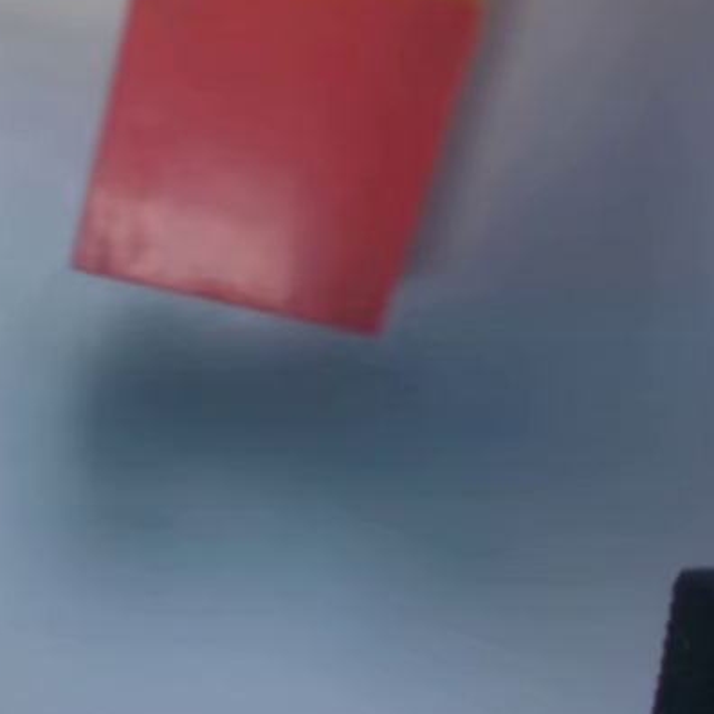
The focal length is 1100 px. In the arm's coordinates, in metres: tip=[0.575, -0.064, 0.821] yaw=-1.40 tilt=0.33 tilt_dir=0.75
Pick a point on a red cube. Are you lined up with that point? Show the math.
Red cube: at (276, 127)
Where the gripper would land: (275, 502)
Offset right in the image: about 0.003 m
Offset up in the image: about 0.056 m
Image right, in the arm's axes = (cos(yaw), sin(yaw)) = (cos(-1.40), sin(-1.40)) = (0.170, -0.985)
Image up, in the arm's axes = (-sin(yaw), cos(yaw)) = (0.985, 0.170)
Move = offset right * image right + offset up * image up = 0.003 * (0.170, -0.985) + 0.056 * (0.985, 0.170) = (0.056, 0.007) m
Target = tip + move = (0.575, -0.064) + (0.056, 0.007) = (0.631, -0.057) m
Distance to move = sqrt(0.056^2 + 0.007^2) = 0.056 m
Lined up (within 0.02 m)? 0.056 >= 0.02, so no
